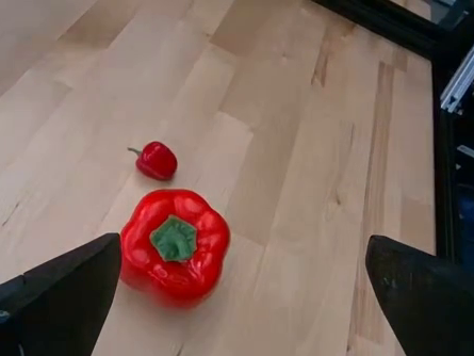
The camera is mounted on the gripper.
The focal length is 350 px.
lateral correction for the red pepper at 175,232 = Left.
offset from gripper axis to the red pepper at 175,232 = Left 3.0 centimetres, down 4.1 centimetres.
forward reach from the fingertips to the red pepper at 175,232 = 9.9 centimetres.
